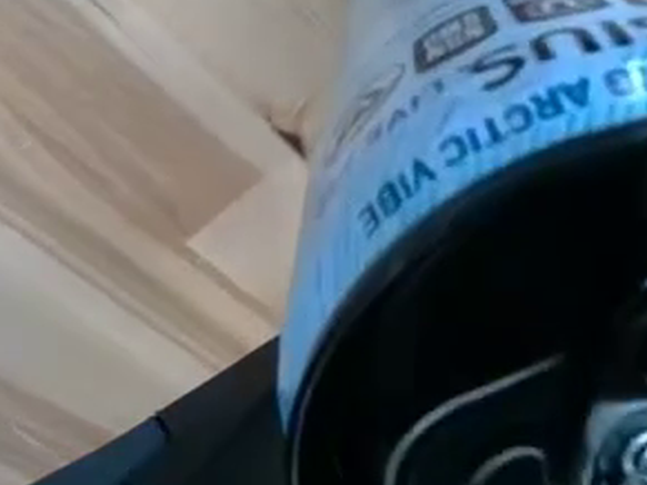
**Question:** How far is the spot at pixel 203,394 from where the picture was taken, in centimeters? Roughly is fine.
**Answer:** 8 centimeters.

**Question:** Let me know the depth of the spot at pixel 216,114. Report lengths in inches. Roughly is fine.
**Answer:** 8 inches.

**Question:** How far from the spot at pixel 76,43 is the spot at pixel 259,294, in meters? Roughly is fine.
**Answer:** 0.09 meters.

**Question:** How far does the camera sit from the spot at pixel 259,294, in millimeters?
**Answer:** 234 millimeters.

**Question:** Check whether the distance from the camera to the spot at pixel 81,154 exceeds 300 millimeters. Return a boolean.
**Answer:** False

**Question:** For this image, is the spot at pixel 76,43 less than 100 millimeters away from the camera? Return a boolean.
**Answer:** False

